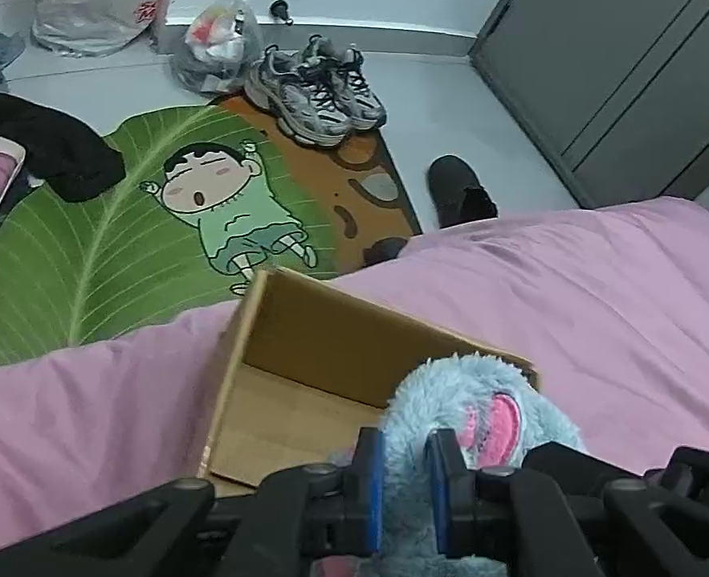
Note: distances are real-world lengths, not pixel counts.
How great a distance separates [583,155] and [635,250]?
0.94 meters

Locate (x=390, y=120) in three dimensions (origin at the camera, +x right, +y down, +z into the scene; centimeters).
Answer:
(7.7, -37.7, 131.5)

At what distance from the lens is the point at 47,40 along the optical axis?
1.03 m

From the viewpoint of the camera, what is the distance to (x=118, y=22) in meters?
1.05

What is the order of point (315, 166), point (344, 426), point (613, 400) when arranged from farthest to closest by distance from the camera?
point (315, 166)
point (613, 400)
point (344, 426)

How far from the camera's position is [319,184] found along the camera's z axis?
1.10 metres

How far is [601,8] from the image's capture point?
124.7cm

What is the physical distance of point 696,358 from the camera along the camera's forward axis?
0.48 metres

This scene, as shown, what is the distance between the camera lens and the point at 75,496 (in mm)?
260

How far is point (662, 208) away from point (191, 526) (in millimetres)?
689

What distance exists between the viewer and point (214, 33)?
1.07 metres

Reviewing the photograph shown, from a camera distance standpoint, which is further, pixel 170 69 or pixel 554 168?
pixel 554 168

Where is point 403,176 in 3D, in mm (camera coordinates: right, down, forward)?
(98, -230, 1213)

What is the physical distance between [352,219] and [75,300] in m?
0.51

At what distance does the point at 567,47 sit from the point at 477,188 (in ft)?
1.76

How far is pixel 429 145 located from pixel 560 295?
2.981 feet

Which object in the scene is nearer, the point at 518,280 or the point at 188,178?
the point at 518,280

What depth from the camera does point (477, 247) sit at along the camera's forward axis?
48.1 cm

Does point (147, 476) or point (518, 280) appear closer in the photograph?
point (147, 476)

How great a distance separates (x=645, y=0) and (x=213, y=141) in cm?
100.2

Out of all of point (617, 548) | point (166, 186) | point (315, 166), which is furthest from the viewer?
point (315, 166)

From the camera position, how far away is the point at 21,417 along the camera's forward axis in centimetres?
27.0

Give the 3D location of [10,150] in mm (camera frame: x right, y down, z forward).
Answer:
(-546, -216, 814)
